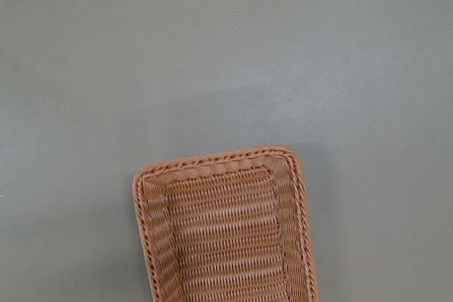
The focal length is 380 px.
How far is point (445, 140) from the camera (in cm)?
58.9
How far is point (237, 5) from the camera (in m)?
0.566
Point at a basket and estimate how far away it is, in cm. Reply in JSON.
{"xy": [224, 224], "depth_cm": 60.6}
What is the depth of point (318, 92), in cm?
58.1
